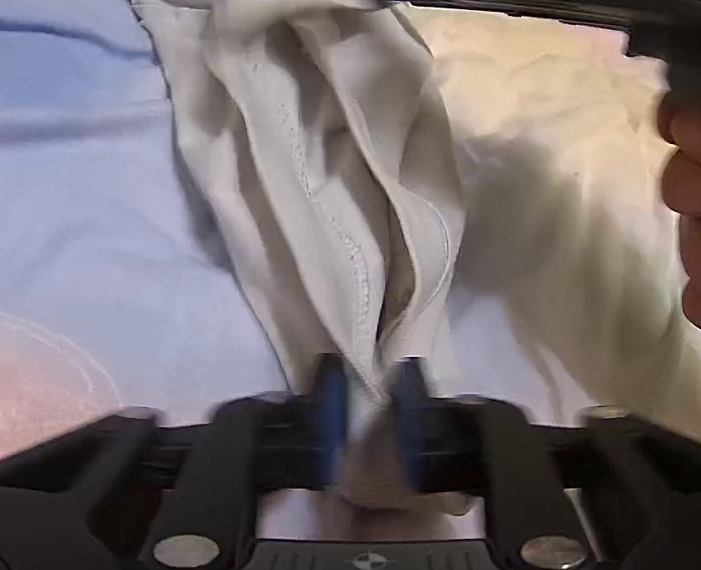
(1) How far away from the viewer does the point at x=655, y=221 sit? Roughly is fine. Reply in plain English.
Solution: It's about 32 centimeters away.
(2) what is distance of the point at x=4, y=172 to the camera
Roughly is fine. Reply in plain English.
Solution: Its depth is about 17 centimeters.
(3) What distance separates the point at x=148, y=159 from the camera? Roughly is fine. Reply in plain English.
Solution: Looks like 20 centimeters.
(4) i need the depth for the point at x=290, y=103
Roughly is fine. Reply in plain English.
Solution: About 18 centimeters from the camera.
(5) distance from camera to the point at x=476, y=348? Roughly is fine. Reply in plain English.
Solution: About 20 centimeters.
